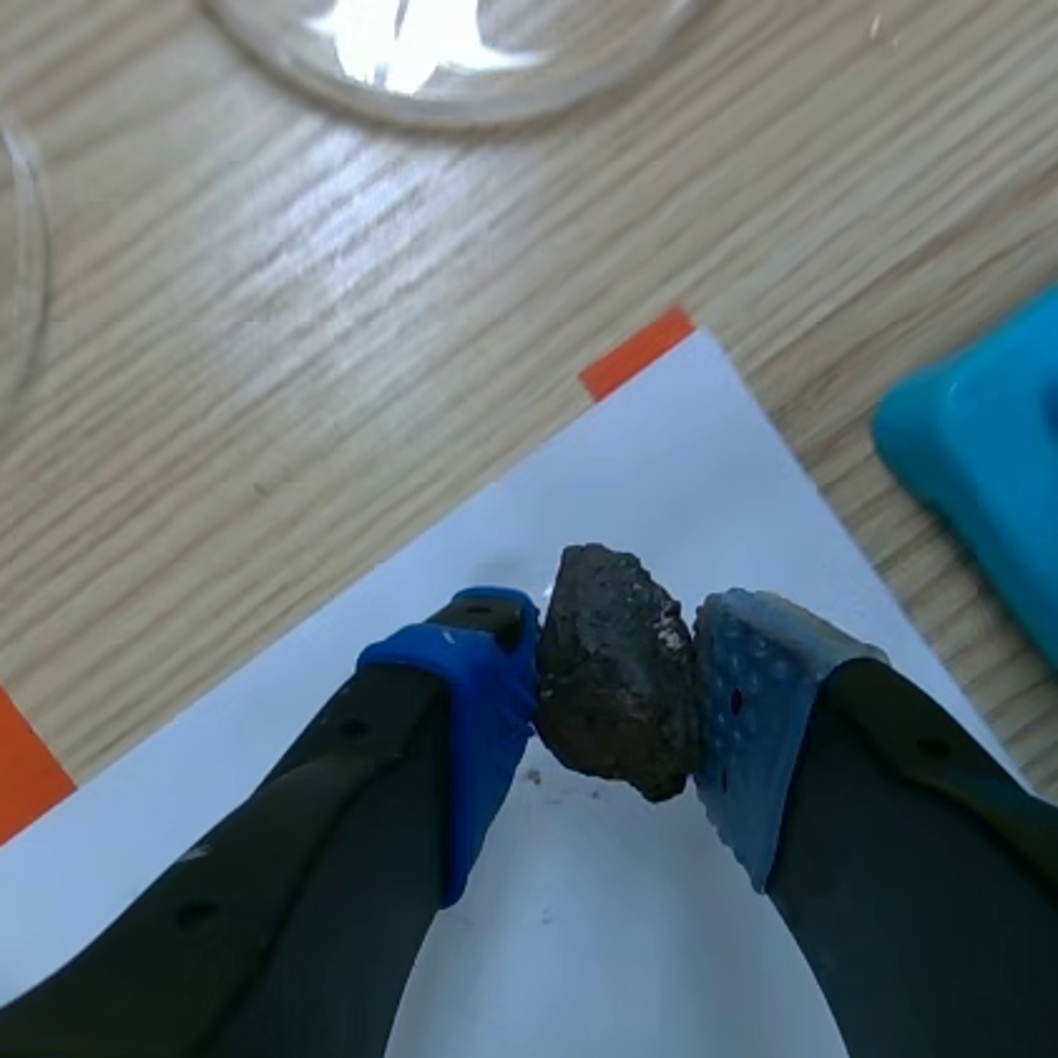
**Question:** What size is the rough dark brown mineral seen at <614, 642> along its longest edge? Reply in plain English.
**Answer:** Approximately 3.4cm.

**Question:** will need to grip the rough dark brown mineral seen at <614, 642>, how wide is it
Reply in plain English.
**Answer:** I'd put it at 2.2cm.

**Question:** Judging from the image, how far is the white paper sheet seen at <614, 1024> from the rough dark brown mineral seen at <614, 642>? Reply in plain English.
**Answer:** The distance is about 5.9cm.

